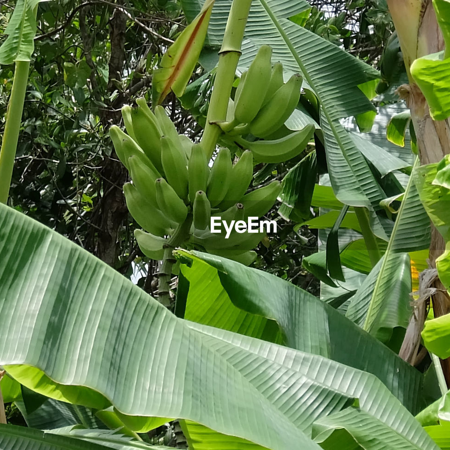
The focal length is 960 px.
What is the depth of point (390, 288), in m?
2.193
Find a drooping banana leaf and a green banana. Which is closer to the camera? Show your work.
Drooping banana leaf: pixel (312, 324), depth ≈ 202.3 cm
Green banana: pixel (279, 146), depth ≈ 244.1 cm
Depths: 202.3 < 244.1
Answer: drooping banana leaf
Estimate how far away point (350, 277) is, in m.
2.932
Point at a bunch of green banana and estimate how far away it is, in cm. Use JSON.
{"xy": [197, 177], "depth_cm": 220.8}
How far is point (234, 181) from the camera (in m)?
2.294
